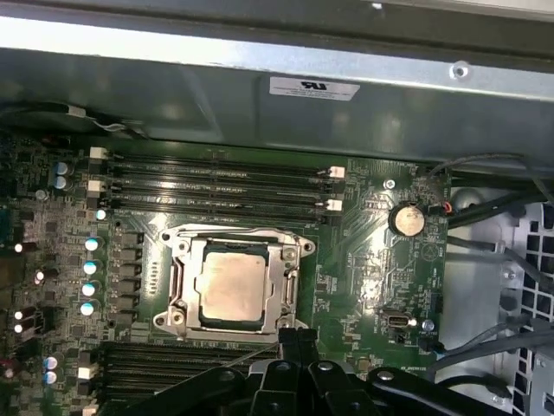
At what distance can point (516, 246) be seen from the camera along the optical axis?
252 mm

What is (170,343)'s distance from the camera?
226 mm

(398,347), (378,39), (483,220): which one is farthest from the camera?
(483,220)

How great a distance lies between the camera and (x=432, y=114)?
138mm

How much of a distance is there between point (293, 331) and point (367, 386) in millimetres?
49

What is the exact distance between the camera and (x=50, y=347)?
0.22 m

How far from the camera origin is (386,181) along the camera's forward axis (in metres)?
0.23

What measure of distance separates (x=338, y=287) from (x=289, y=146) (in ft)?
0.33

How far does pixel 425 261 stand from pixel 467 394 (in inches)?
4.37

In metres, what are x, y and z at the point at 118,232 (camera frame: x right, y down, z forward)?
(-0.103, 0.014, 0.224)

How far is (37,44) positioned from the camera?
0.08 meters

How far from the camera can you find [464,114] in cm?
13.4

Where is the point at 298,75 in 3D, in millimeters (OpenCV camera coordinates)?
(6, -32, 82)

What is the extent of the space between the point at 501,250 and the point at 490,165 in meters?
0.06

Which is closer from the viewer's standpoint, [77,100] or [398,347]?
[77,100]

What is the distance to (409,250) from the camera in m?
0.23

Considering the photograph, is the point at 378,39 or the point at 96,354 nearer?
the point at 378,39

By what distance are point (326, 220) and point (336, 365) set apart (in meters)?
0.12

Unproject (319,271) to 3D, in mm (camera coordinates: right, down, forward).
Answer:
(30, 40, 231)

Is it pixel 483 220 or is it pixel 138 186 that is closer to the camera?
pixel 138 186

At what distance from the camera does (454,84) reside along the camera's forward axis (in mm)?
83

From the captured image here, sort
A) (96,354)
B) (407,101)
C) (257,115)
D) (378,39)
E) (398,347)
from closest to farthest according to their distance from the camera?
(378,39) < (407,101) < (257,115) < (96,354) < (398,347)

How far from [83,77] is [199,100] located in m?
0.04
